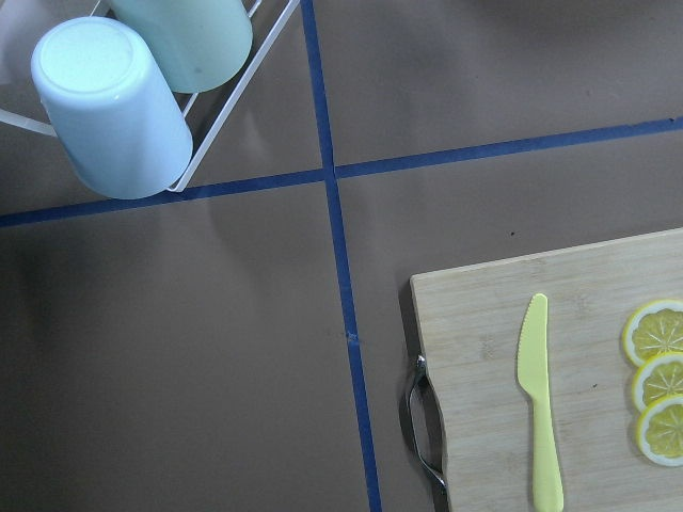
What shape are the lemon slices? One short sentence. The lemon slices are round.
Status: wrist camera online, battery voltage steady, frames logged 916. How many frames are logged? 916 frames
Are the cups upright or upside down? Upside down
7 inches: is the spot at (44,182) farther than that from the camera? yes
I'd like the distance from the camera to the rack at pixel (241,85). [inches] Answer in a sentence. That's 15.4 inches.
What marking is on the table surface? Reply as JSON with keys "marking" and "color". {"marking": "crossing tape lines", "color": "blue"}
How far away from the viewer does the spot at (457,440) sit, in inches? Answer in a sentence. It's 15.4 inches away.
